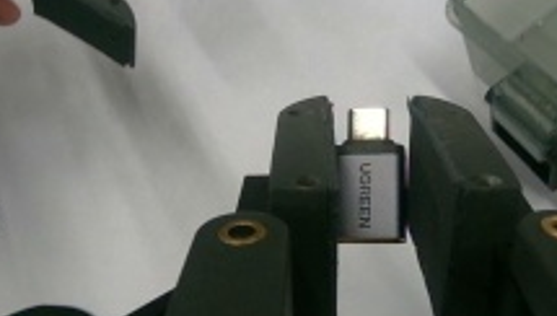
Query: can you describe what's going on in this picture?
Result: a dark gripper is holding a small grey and black adapter between its two jaws, above a pale surface. there's a clear plastic container at the upper right, and another dark piece with a bit of a fingertip near it at the upper left.
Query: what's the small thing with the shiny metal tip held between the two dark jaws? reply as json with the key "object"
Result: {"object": "usb-c adapter"}
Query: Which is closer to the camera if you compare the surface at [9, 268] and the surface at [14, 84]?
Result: the surface at [9, 268]
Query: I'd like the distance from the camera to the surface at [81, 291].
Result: about 9 inches
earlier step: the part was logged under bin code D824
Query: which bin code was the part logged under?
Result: it was logged under bin code D824.
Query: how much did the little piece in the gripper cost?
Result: there's no way to tell its price from the photo.
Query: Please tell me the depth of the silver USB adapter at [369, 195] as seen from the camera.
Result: about 4 inches
